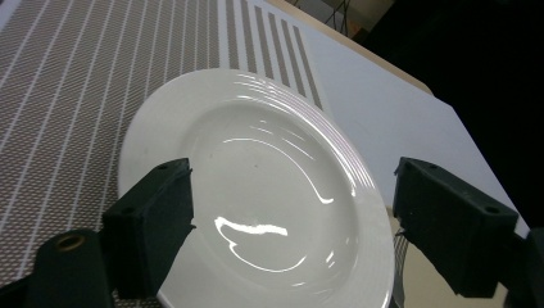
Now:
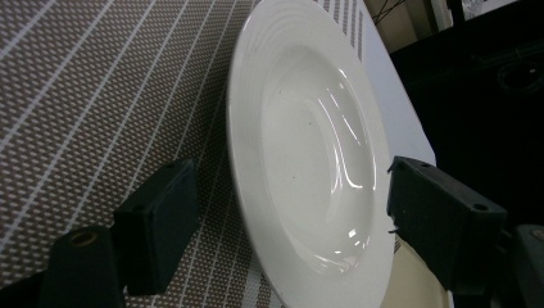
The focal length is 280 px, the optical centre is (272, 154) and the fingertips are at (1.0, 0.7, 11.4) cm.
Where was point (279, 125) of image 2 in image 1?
[218, 185]
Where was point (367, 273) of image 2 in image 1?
[362, 285]
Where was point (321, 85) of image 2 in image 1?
[253, 127]
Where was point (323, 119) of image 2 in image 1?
[273, 153]
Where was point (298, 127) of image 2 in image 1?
[242, 176]
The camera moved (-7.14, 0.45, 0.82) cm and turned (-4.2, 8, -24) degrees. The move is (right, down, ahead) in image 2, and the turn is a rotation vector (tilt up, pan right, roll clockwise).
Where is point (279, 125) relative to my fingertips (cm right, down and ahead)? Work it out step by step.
In image 1: (218, 185)
Lens distortion: small
Corrected for the turn = (218, 185) rotated by (4.2, -8, 24) degrees = (173, 132)
Shift in x = 173 - 279 = -106 px
Pixels from centre = 173 - 272 = -99 px
Depth = (focal length · move right - pixels from centre · move ahead) / shift = (280 · (-7.14) - (-99) · 0.82) / (-106) = (-1999.2 - (-81.18)) / (-106) = -1918.02 / (-106) = 18.1 cm
Right of the camera = (x - centre x) · depth / focal length = (279 - 272) · 18.1 / 280 = 0.5 cm
Down from the camera = (y - centre y) · depth / focal length = (125 - 154) · 18.1 / 280 = -1.9 cm
From the fingertips = (right, down, depth) - fingertips = (0.5, -1.9, 18.1) - (1.0, 0.7, 11.4) = (-0.5, -2.6, 6.7) cm
Between the fingers? no
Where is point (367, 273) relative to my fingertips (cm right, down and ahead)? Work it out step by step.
In image 1: (362, 285)
Lens distortion: small
Corrected for the turn = (362, 285) rotated by (4.2, -8, 24) degrees = (266, 275)
Shift in x = 266 - 367 = -101 px
Pixels from centre = 266 - 272 = -6 px
Depth = (focal length · move right - pixels from centre · move ahead) / shift = (280 · (-7.14) - (-6) · 0.82) / (-101) = (-1999.2 - (-4.92)) / (-101) = -1994.28 / (-101) = 19.7 cm
Right of the camera ≈ 6.8 cm
Down from the camera ≈ 8.6 cm
From the fingertips = (right, down, depth) - fingertips = (6.8, 8.6, 19.7) - (1.0, 0.7, 11.4) = (5.8, 7.9, 8.3) cm
Between the fingers? no
